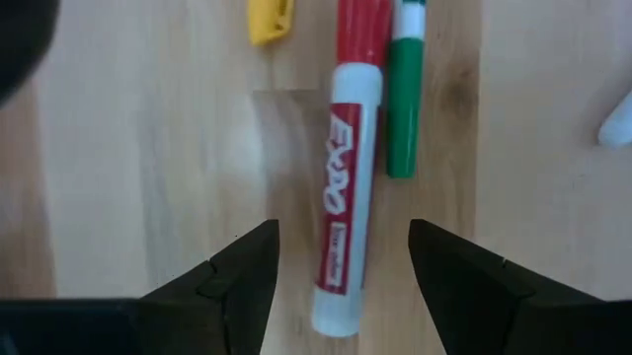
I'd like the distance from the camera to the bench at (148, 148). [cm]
12.5 centimetres.
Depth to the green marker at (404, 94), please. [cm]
10.7 centimetres.
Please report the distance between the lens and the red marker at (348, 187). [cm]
10.4 centimetres.
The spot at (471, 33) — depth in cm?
11.2 centimetres.
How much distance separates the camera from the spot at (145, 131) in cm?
12.5 centimetres.
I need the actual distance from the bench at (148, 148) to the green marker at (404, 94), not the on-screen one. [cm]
9.9 centimetres.
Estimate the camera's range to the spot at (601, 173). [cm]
11.2 centimetres.
